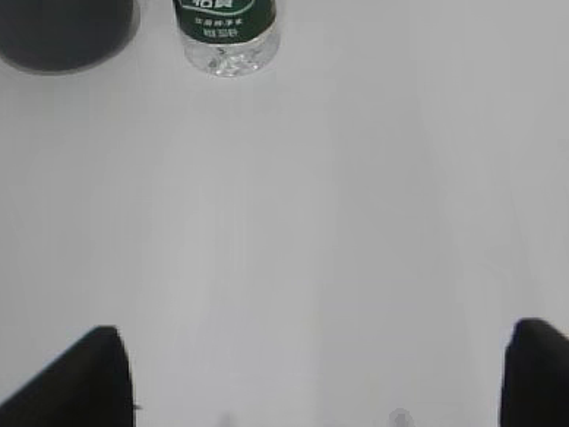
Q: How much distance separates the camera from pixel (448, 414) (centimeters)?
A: The camera is 28.2 cm from pixel (448, 414).
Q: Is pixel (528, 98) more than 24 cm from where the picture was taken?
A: yes
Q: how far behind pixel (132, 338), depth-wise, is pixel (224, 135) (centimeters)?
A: About 7.1 cm further away.
